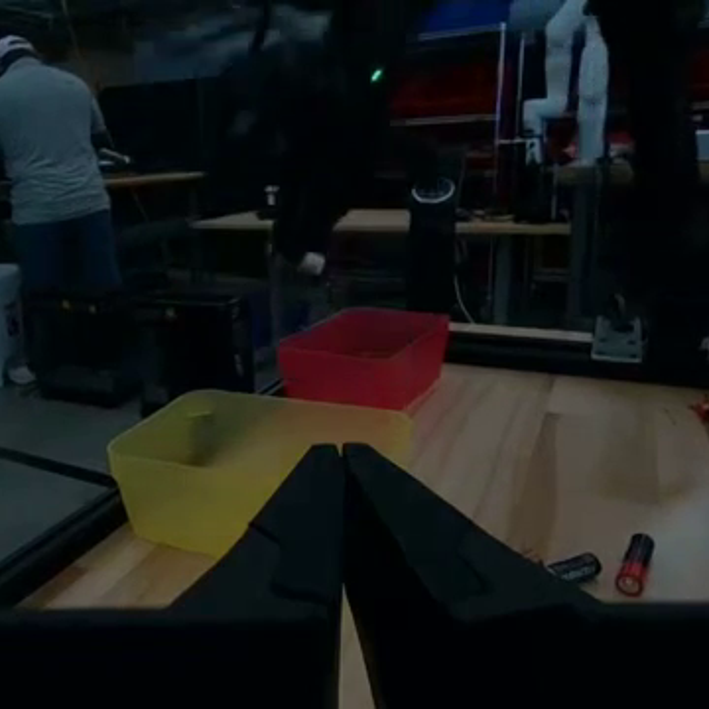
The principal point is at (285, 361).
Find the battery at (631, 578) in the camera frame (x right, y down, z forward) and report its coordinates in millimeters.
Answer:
(199, 124, 363)
